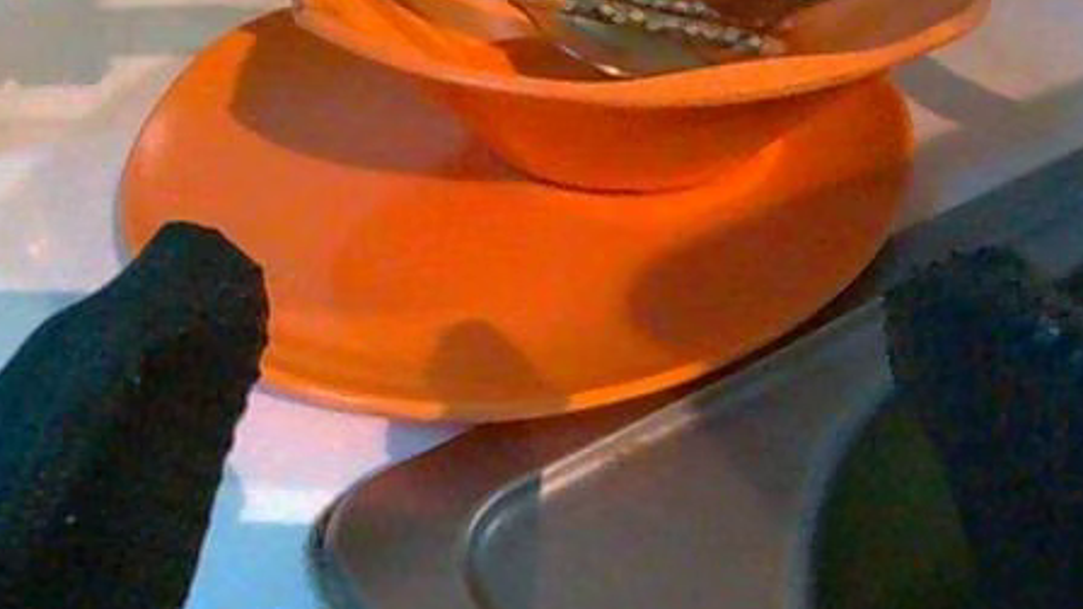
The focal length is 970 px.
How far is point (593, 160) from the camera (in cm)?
25.7
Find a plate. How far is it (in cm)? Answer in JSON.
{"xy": [448, 286], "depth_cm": 24.2}
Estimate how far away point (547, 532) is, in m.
0.181
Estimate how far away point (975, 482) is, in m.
0.086
